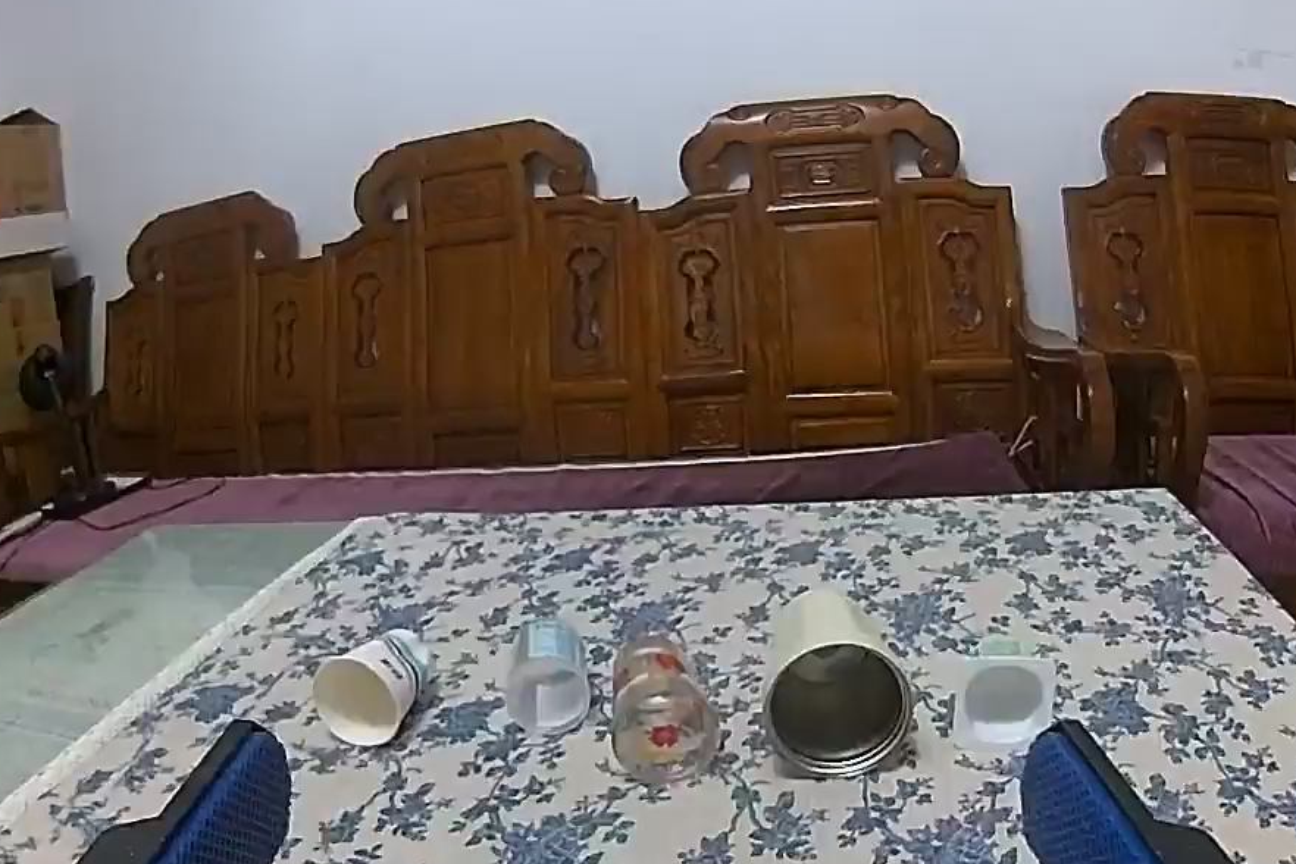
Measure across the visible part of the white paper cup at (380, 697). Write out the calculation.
Actual size ≈ 6.7 cm
Edge pixels: (356, 646), (397, 731)
Size in the image = √((397 - 356)² + (731 - 646)²) = 94 px
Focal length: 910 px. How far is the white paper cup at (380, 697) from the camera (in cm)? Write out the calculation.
Depth = focal length × actual size / size in the image = 910 × 6.7 / 94 = 64.9 cm
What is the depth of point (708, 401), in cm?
167.8
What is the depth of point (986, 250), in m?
1.549
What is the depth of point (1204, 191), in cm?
142.8
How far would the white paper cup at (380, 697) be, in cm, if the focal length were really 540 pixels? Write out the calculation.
Depth = focal length × actual size / size in the image = 540 × 6.7 / 94 = 38.5 cm
